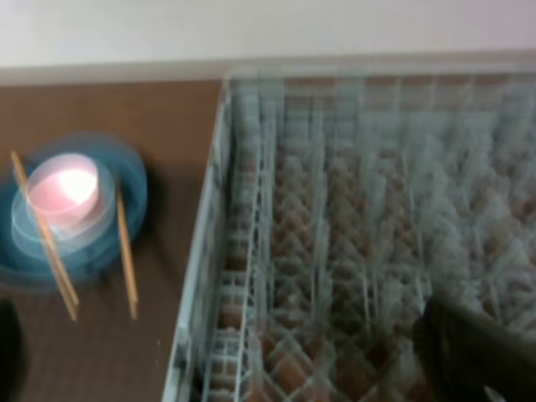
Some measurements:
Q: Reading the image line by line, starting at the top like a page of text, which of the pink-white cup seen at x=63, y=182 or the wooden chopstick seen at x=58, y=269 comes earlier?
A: the pink-white cup
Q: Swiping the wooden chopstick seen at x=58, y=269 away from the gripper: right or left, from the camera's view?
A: left
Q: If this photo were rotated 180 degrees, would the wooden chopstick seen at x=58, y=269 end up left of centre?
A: no
